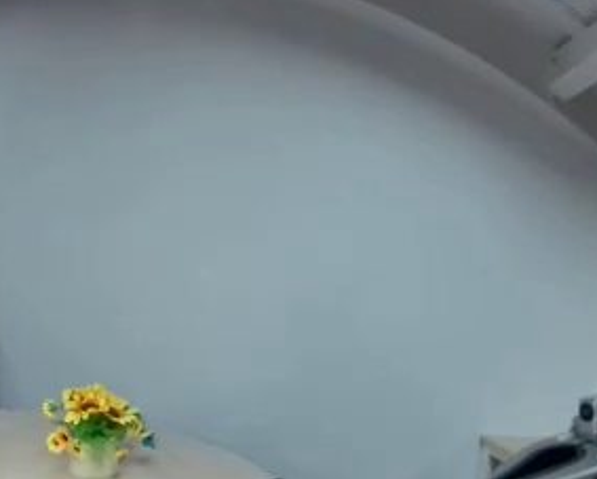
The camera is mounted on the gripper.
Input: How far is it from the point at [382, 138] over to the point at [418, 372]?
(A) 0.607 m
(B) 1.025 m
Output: (B)
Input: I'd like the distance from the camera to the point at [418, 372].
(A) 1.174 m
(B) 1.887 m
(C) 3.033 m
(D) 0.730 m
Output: (A)
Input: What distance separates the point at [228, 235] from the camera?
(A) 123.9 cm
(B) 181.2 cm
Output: (A)
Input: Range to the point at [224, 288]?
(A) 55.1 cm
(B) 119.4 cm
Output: (B)
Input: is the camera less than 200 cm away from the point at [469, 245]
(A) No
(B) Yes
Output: (B)
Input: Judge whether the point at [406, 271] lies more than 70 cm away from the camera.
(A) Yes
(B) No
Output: (A)
